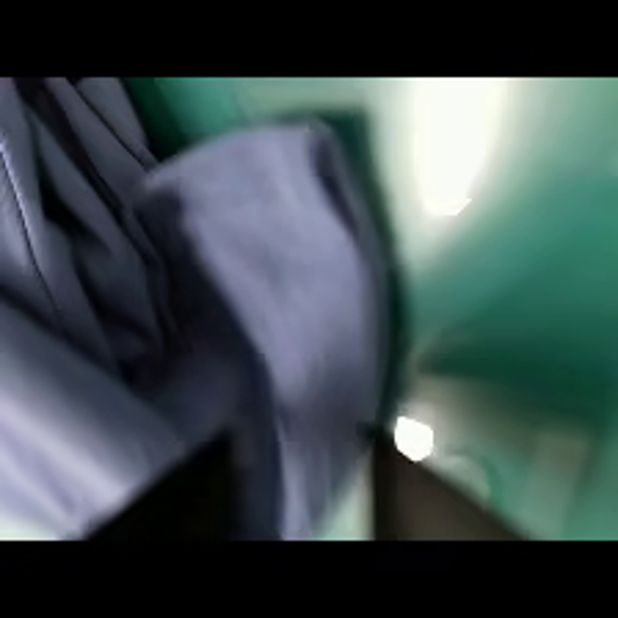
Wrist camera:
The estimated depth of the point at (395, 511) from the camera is 12.2 cm.
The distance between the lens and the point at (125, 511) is 11.6 cm.
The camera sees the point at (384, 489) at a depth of 12.9 cm.
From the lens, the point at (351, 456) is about 14.9 cm away.
